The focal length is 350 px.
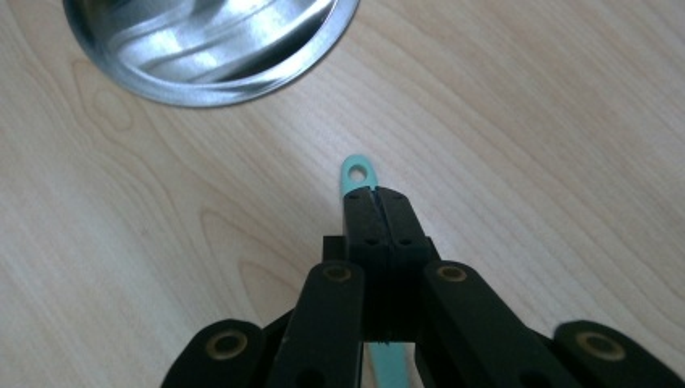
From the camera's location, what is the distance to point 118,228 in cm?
15.1

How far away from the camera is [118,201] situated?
0.153 metres

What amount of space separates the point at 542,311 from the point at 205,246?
142 mm

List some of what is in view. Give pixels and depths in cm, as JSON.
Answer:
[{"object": "steel bowl", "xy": [212, 50], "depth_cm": 16.1}, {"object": "teal handle", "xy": [359, 175], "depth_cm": 15.4}]

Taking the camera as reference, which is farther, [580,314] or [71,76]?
[71,76]

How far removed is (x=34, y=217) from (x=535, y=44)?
0.238 m

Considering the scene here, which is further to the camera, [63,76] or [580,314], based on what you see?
[63,76]

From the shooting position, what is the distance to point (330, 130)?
15.7 cm

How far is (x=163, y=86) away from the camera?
0.159 metres

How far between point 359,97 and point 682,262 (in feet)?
0.497

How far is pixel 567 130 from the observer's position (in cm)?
15.4

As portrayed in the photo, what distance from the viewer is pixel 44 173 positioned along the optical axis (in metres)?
0.155

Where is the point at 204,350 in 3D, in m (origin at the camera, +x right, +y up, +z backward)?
(-0.021, -0.024, -0.054)

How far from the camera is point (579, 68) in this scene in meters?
0.159

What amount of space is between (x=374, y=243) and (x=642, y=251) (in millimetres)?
136

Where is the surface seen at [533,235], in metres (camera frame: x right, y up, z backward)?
(0.081, -0.018, -0.148)

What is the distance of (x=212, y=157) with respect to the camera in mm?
155
